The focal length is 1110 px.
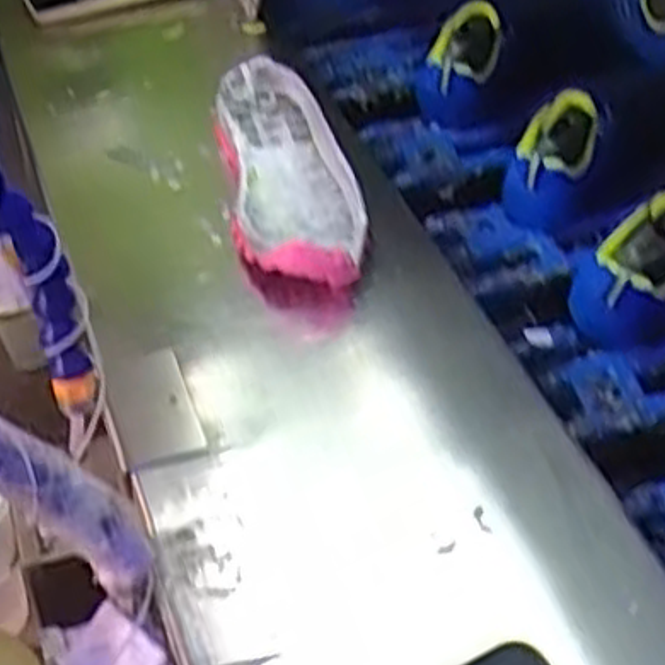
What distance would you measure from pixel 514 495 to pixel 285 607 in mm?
142

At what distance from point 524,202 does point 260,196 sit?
0.200 m

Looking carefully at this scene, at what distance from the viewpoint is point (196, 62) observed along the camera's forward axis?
1087mm

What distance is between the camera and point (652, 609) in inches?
22.03

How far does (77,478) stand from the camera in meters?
0.519

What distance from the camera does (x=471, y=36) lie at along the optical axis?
95.8 centimetres

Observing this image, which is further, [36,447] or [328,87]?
[328,87]

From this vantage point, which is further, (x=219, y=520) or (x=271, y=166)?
(x=271, y=166)

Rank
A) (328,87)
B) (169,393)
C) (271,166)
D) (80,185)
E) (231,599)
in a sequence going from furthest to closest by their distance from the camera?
1. (80,185)
2. (328,87)
3. (271,166)
4. (169,393)
5. (231,599)

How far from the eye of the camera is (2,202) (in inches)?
22.69

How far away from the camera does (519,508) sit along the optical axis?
1.974 ft

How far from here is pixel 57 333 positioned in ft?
2.059

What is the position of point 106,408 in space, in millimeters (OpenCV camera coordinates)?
(-136, 46, 662)

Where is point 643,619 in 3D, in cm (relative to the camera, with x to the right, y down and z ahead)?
(15.5, 14.3, 55.6)

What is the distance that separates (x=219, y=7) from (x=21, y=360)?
0.932 metres

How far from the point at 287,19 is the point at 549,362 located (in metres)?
0.593

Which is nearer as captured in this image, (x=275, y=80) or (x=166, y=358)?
(x=166, y=358)

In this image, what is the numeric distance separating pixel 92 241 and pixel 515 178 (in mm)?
537

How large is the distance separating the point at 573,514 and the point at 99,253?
2.454 ft

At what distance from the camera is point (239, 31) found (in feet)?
3.529

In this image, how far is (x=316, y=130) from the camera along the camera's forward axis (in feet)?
2.813

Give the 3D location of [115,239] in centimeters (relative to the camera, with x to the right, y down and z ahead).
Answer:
(-23.4, -10.0, 118.8)

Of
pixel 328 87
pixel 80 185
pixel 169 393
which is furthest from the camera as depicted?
pixel 80 185
